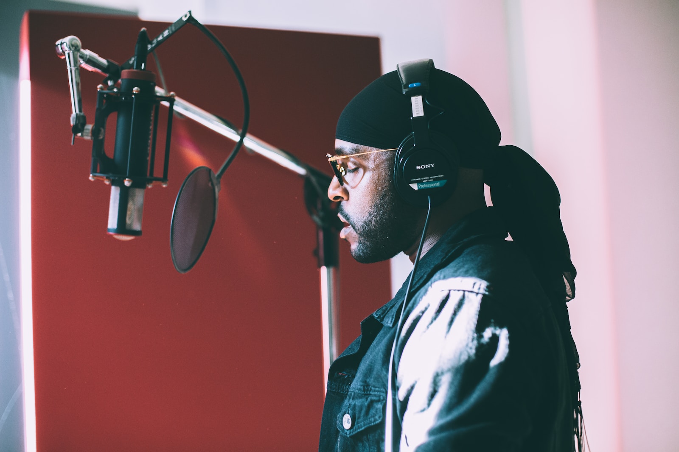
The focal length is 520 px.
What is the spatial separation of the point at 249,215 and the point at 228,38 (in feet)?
1.92

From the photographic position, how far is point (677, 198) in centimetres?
163

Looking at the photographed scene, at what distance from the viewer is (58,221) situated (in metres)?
1.49

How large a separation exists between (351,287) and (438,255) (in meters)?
0.98

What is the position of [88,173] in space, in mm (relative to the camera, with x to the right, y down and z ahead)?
(-733, -155, 1511)

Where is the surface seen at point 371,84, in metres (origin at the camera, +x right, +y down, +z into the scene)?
(0.06, -0.26, 0.94)

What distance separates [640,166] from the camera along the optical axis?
165 cm

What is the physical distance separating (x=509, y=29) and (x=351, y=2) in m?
0.61

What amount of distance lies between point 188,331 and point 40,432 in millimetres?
463

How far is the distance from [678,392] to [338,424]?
1.35 meters

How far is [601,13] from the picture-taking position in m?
1.68

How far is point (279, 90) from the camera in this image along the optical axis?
173 cm

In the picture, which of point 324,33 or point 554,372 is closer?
point 554,372

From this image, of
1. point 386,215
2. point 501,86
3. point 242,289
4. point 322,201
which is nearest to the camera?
point 386,215

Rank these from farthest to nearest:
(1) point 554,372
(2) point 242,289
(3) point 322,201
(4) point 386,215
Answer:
(2) point 242,289 → (3) point 322,201 → (4) point 386,215 → (1) point 554,372

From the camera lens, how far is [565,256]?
842 mm

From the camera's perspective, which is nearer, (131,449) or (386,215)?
(386,215)

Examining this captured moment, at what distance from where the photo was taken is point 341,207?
989 millimetres

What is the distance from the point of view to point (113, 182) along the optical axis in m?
0.85

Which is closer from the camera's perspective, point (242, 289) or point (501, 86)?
point (242, 289)

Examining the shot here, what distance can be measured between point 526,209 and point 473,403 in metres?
0.40

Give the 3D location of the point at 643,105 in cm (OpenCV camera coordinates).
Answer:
(97, -39, 166)

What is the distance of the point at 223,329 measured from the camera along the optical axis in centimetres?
160
